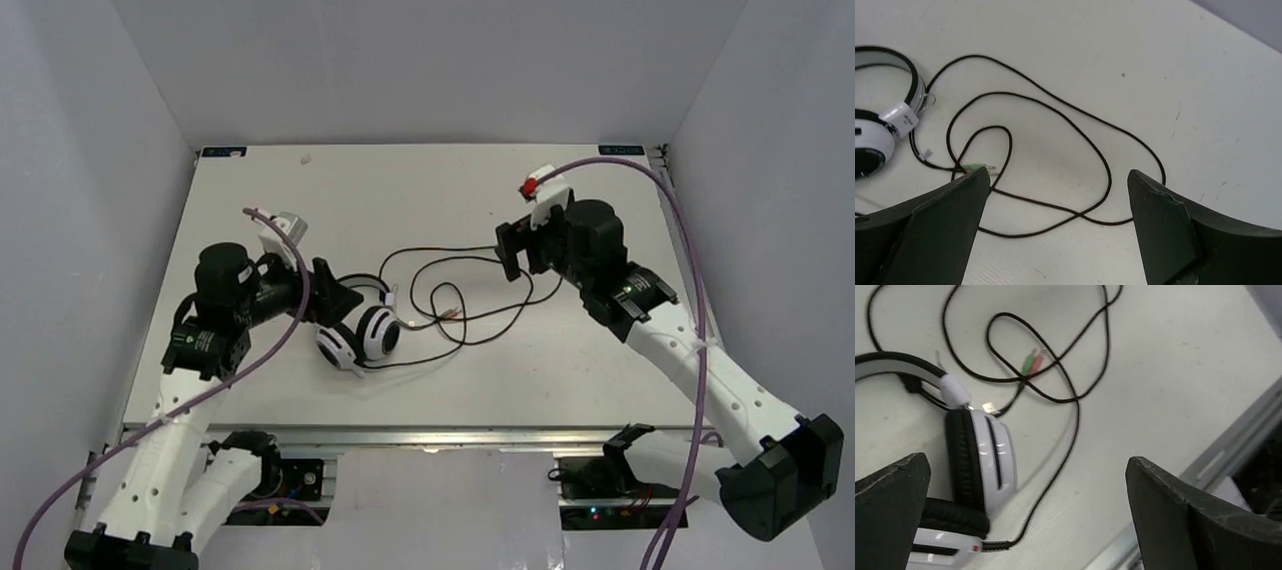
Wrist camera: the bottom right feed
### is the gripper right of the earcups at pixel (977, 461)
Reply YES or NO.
YES

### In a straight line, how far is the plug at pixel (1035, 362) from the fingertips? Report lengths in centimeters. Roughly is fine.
approx. 30 centimeters

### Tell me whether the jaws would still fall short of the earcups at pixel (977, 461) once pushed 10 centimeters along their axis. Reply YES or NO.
NO

